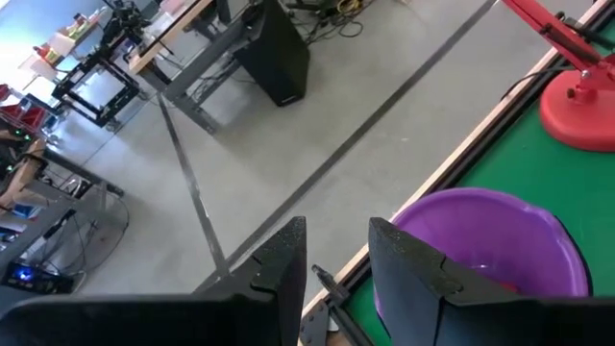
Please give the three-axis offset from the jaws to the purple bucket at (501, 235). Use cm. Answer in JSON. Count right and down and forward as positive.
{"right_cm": 19.0, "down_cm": 11.4, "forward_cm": 18.8}

